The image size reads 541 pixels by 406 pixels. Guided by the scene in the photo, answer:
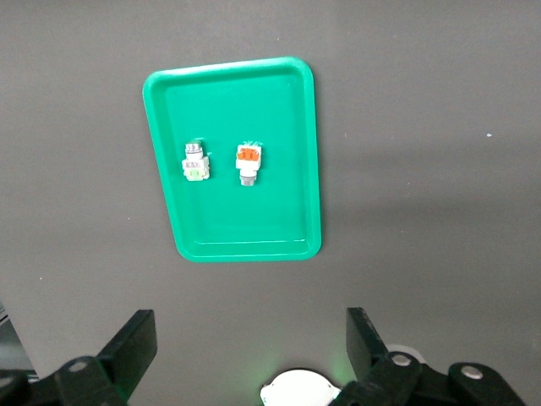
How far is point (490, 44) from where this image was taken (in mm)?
453

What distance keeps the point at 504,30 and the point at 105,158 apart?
653 mm

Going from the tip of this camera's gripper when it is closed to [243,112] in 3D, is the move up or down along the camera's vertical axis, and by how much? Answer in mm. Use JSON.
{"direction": "up", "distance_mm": 214}

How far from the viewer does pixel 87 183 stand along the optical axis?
61.0 centimetres

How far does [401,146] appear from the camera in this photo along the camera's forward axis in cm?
51.7

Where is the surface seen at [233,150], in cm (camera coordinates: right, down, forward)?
(-6.6, -9.5, 55.3)

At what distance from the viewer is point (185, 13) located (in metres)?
0.484

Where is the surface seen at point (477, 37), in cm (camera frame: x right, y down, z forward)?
(28.4, -23.5, 45.2)

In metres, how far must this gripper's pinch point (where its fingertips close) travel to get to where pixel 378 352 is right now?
0.070

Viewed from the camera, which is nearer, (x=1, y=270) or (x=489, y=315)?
(x=489, y=315)

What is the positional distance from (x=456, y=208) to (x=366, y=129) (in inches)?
7.98

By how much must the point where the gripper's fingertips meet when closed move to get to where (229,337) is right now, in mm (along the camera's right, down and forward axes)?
(-84, 221, 541)

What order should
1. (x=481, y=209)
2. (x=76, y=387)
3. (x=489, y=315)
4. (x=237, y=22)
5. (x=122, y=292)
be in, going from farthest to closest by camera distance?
(x=122, y=292) → (x=489, y=315) → (x=481, y=209) → (x=237, y=22) → (x=76, y=387)

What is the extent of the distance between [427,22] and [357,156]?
0.208 metres

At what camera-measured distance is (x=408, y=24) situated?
0.456m

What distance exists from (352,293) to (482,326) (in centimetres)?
25.5

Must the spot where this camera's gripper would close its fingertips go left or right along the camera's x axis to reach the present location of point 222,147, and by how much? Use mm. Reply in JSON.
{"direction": "left", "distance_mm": 75}

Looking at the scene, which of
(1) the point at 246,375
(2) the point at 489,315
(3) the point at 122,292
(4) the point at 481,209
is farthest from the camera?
(1) the point at 246,375

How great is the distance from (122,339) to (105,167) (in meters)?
0.546

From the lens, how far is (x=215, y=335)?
0.708 metres

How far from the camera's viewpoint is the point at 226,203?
0.591 metres

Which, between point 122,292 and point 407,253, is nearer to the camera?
point 407,253

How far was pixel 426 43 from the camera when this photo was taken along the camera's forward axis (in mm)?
462

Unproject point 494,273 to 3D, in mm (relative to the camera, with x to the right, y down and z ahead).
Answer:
(393, 119, 577)

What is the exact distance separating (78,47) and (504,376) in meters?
0.992

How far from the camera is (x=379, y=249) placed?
587mm

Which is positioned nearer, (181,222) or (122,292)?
(181,222)
